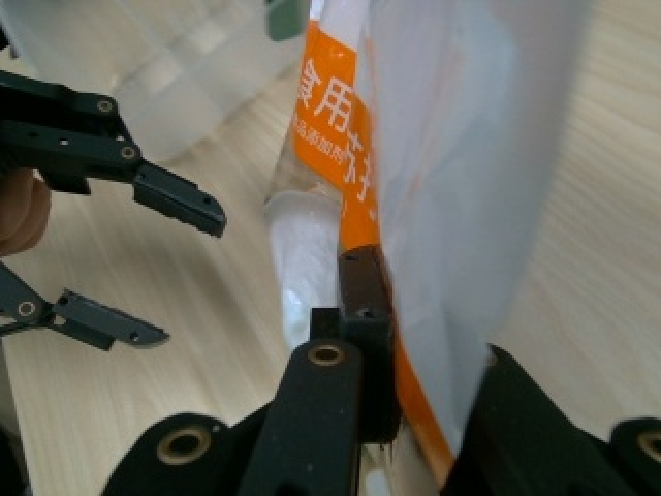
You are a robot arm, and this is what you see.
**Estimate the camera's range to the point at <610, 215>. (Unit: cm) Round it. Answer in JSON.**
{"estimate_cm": 20}

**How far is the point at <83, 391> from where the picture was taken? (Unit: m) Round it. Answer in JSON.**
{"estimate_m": 0.25}

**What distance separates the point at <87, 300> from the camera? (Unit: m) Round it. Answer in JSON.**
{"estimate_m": 0.16}

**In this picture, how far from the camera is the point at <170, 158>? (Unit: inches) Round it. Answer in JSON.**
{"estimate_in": 12}

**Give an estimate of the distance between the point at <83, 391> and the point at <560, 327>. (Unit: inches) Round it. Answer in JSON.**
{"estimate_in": 10}

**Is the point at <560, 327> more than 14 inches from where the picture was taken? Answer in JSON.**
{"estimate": false}

